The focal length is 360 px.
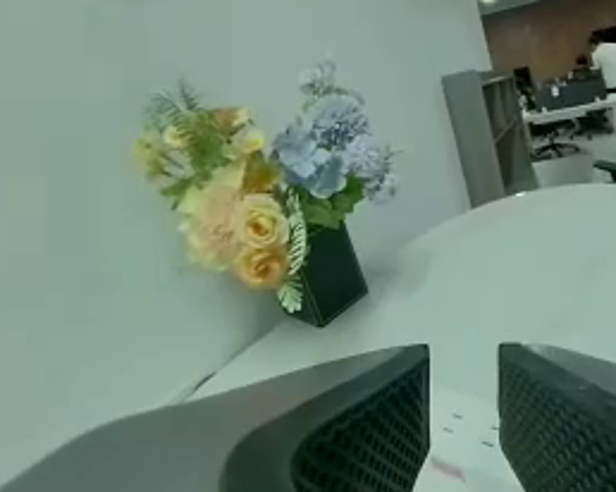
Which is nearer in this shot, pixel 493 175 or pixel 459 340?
pixel 459 340

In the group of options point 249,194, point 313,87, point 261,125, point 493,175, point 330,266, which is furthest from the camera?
point 493,175

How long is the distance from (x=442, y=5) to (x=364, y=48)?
812 millimetres

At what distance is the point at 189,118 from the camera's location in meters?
0.326

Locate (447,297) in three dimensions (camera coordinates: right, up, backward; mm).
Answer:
(169, -70, -436)

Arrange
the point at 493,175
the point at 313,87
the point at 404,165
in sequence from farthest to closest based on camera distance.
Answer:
the point at 493,175 > the point at 404,165 > the point at 313,87

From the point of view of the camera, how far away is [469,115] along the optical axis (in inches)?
45.56

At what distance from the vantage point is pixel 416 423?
0.110 metres

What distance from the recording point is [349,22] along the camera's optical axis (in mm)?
736

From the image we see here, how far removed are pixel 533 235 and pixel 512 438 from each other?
477 millimetres

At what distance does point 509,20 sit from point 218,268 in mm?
4885

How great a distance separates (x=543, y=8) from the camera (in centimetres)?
316.4

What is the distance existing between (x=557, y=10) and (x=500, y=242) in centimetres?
468.7

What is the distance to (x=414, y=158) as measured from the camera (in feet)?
3.124

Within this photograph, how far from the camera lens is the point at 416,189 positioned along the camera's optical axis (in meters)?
0.955

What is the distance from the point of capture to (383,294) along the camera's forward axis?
1.665 ft

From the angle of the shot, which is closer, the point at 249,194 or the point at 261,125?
the point at 249,194

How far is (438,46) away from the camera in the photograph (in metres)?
1.155

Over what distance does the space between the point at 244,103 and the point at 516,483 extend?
1.816 ft

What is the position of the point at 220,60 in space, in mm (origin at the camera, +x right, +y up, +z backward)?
(-139, 254, -504)

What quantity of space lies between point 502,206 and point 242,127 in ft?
1.704

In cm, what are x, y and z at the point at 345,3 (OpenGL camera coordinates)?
(4.6, 54.1, -71.9)

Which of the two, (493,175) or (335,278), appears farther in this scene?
(493,175)
